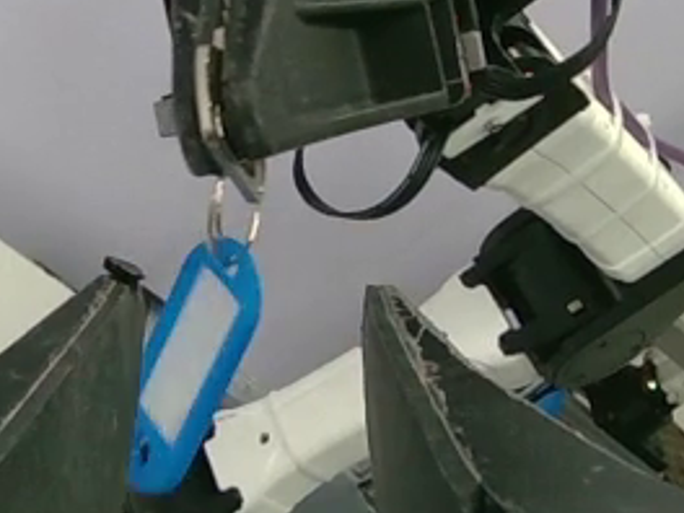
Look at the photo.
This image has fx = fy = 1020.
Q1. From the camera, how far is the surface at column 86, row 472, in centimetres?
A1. 11.3 centimetres.

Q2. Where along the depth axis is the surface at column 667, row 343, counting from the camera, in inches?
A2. 38.3 inches.

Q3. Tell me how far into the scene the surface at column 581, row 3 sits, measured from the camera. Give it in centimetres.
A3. 77.0 centimetres.

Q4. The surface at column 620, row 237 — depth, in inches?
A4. 20.1 inches.

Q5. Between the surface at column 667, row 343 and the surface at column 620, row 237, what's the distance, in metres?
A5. 0.498 metres.

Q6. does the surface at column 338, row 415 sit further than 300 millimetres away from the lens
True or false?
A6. True.

